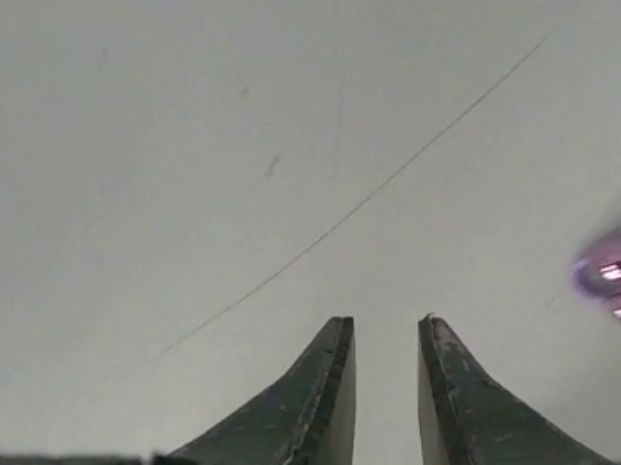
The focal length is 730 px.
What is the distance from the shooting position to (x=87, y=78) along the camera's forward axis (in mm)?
262

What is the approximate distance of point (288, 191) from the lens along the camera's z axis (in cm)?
25.7

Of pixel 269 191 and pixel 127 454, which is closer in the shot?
pixel 269 191

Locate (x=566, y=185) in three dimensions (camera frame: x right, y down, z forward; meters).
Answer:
(0.084, -0.016, 0.232)

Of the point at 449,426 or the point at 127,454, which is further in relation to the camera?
the point at 127,454

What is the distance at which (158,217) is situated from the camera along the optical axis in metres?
0.27

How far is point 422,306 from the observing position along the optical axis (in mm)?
257

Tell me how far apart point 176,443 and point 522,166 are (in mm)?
177

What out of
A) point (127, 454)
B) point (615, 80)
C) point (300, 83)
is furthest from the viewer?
point (127, 454)

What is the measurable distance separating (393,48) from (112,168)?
0.361ft

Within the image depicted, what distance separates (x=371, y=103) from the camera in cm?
24.0

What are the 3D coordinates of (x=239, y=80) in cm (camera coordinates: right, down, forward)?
(-2.3, -5.1, 24.9)

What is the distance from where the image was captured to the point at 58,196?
0.917 feet

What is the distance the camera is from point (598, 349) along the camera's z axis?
24.5 centimetres

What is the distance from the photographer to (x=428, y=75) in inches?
9.16

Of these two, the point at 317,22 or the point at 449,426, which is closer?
the point at 449,426

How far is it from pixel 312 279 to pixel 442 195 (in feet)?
0.19

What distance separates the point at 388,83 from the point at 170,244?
10.0cm

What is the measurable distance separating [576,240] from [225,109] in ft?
0.41

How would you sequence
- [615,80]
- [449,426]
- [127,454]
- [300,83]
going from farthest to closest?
[127,454] > [300,83] > [615,80] > [449,426]

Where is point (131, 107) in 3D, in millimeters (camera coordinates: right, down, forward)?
(-61, -43, 262)

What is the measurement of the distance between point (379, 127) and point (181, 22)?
0.243ft

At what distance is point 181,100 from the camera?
256 millimetres
